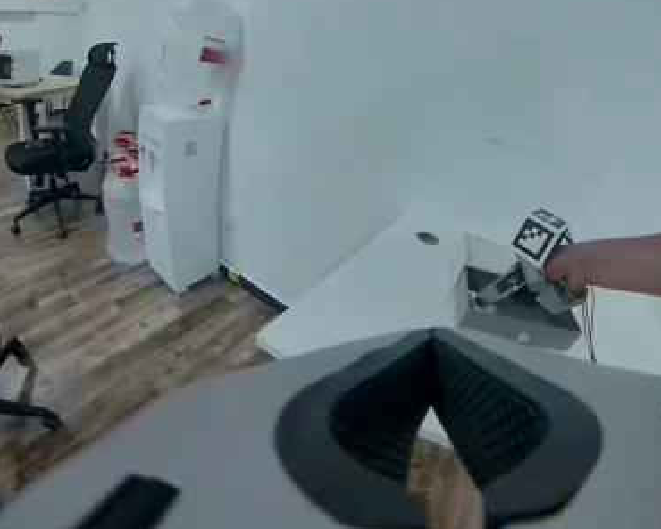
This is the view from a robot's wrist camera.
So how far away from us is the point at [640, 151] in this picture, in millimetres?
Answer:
About 341 millimetres.
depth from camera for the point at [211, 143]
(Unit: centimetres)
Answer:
About 115.7 centimetres.
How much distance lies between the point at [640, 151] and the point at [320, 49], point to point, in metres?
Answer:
About 1.053 metres.
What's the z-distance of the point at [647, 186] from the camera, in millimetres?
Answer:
About 363 millimetres.
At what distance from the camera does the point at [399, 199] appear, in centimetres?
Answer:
About 81.6 centimetres.
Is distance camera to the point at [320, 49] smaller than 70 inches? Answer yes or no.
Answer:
Yes.
